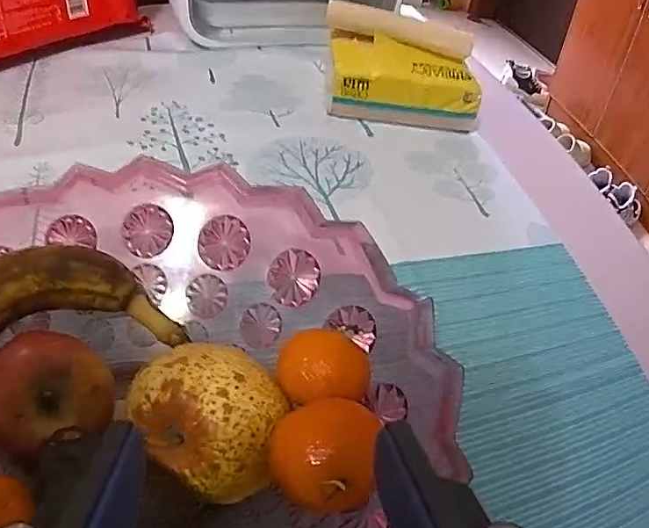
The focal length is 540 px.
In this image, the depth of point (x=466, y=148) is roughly 459 millimetres.
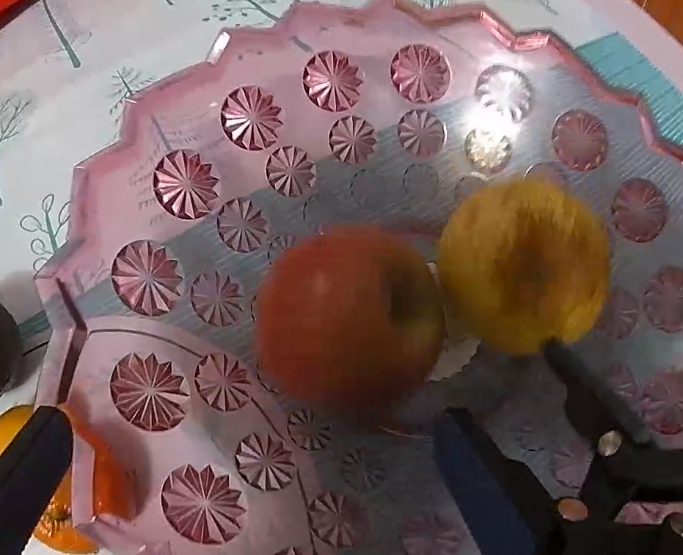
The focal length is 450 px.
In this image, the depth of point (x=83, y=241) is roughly 138 millimetres.
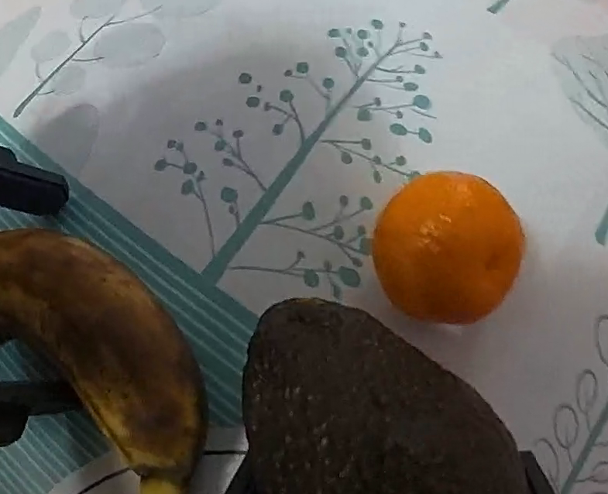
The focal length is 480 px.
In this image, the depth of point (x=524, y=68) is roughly 168 millimetres.
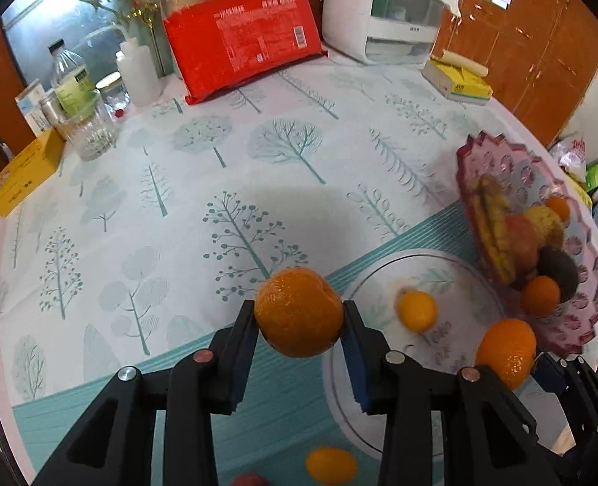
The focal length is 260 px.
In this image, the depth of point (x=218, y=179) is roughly 266 millimetres.
